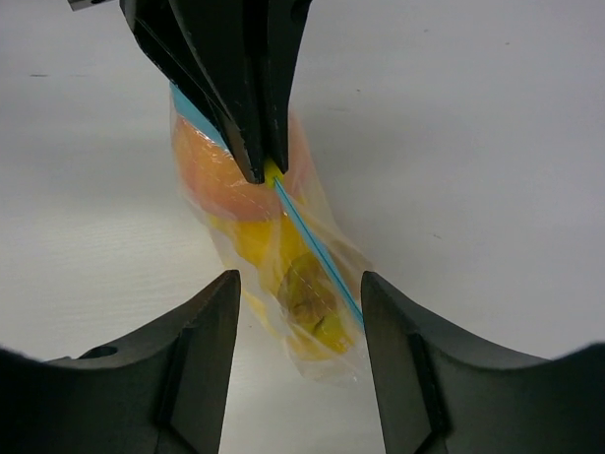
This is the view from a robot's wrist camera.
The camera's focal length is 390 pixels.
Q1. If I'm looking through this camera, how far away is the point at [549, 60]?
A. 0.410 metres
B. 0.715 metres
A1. A

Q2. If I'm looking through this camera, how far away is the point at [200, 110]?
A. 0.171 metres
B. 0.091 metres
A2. A

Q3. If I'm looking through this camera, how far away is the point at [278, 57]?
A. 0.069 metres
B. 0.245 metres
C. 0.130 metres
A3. C

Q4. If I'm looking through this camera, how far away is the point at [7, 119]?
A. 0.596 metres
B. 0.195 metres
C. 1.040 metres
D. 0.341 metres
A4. D

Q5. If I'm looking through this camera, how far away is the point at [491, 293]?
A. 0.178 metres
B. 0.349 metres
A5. B

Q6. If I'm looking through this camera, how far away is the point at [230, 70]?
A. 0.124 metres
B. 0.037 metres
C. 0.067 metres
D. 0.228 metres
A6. A

